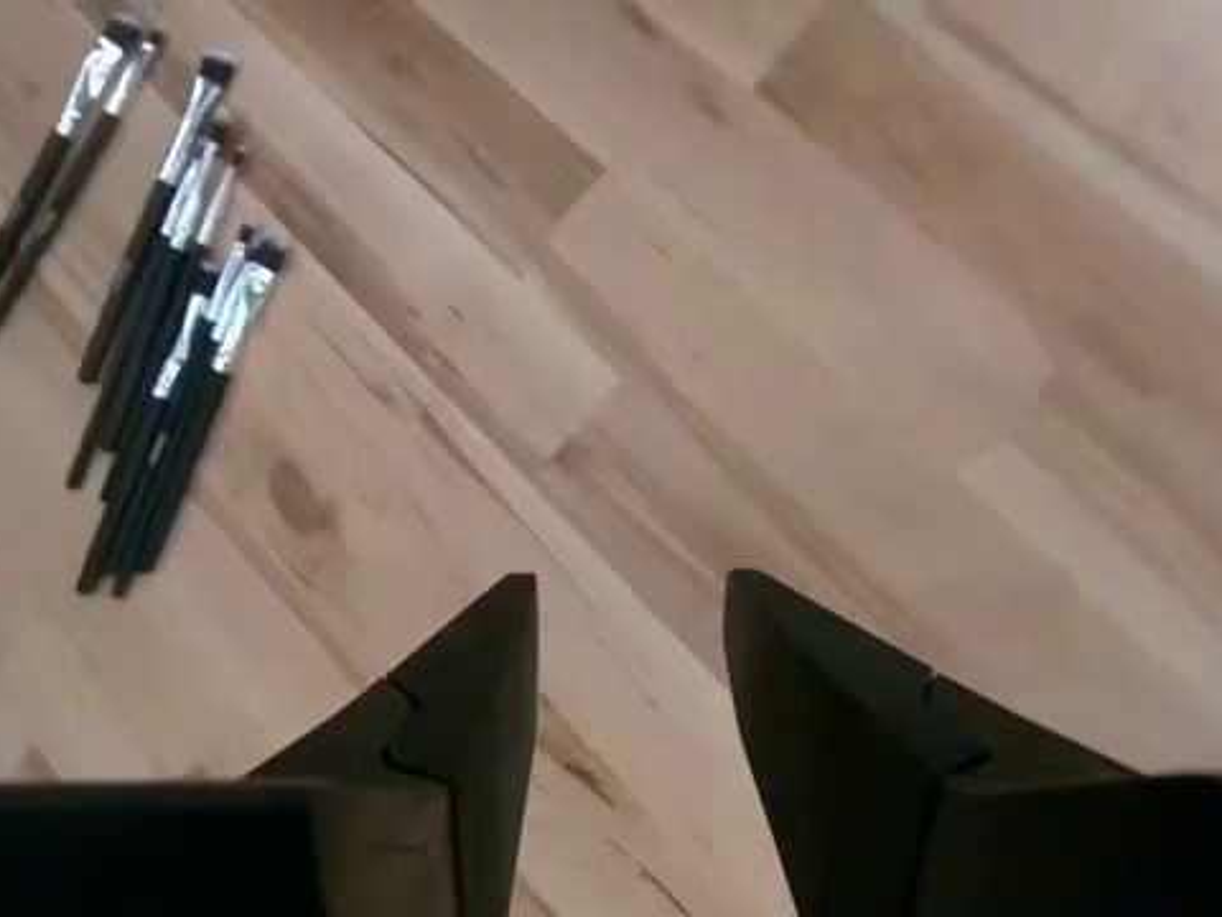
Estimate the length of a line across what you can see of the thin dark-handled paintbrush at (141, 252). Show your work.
Actual size ≈ 13.6 cm
Endpoints: (87, 383), (224, 53)
Apparent size = √((224 - 87)² + (383 - 53)²) = 357 px
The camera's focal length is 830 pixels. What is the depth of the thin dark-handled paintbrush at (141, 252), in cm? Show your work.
Depth = focal length · actual size / apparent size = 830 · 13.6 / 357 = 31.6 cm
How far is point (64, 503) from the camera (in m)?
0.326
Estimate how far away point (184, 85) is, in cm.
31.3
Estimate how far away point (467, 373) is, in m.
0.272
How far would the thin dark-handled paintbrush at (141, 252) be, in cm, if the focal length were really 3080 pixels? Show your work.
Depth = focal length · actual size / apparent size = 3080 · 13.6 / 357 = 117.3 cm
